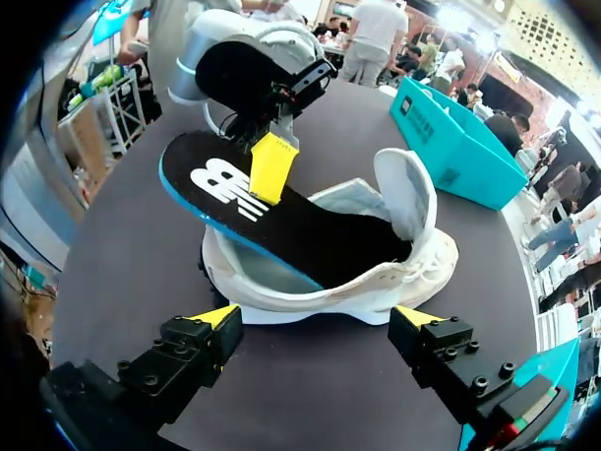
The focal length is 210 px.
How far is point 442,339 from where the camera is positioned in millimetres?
55

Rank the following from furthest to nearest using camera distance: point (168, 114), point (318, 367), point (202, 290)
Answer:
point (168, 114) → point (202, 290) → point (318, 367)

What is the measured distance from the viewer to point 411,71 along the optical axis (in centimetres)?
223.0

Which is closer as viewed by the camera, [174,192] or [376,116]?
[174,192]

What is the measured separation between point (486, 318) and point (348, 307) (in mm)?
281

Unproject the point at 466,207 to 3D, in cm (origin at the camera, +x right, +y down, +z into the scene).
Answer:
(36.7, -4.5, 35.1)

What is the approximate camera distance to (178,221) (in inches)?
9.57

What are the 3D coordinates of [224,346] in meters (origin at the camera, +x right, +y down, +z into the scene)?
(-0.037, 0.056, 0.081)

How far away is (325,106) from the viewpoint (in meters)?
0.48

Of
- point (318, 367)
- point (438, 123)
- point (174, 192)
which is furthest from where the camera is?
point (438, 123)

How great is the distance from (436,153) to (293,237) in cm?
37.2

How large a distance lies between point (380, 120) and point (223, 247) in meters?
0.55

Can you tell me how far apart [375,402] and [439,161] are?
0.41 metres

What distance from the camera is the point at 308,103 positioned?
0.16 metres

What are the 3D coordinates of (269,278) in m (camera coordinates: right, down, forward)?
(-0.022, 0.036, 0.139)

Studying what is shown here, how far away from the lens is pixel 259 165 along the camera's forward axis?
0.392 ft

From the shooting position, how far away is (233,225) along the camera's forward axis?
0.10m

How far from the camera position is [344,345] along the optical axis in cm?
18.8

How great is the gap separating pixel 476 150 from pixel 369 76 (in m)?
2.06

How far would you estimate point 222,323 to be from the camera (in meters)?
0.09

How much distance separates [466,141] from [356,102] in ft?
1.27

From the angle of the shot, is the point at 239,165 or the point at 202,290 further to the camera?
the point at 202,290

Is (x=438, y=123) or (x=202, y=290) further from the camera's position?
(x=438, y=123)
